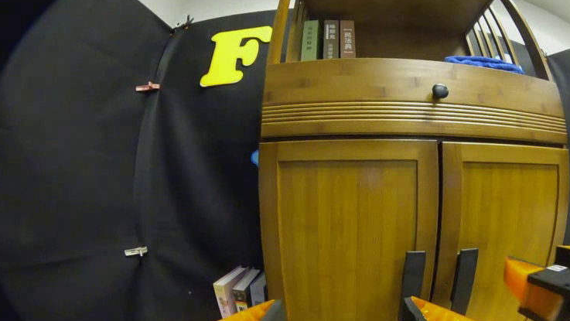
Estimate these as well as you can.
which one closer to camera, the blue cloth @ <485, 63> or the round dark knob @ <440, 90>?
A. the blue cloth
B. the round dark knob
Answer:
B
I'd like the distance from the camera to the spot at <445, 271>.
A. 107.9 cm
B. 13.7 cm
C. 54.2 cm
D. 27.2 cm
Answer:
D
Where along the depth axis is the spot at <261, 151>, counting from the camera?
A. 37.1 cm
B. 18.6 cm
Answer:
A
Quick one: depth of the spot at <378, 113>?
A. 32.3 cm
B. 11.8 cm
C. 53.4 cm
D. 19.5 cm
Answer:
A
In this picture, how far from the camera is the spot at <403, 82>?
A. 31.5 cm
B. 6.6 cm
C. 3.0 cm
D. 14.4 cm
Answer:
A
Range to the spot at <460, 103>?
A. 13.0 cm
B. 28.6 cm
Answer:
B
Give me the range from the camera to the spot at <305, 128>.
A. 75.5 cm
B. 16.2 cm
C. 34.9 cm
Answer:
C
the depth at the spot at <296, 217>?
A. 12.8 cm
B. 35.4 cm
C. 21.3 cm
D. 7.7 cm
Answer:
B
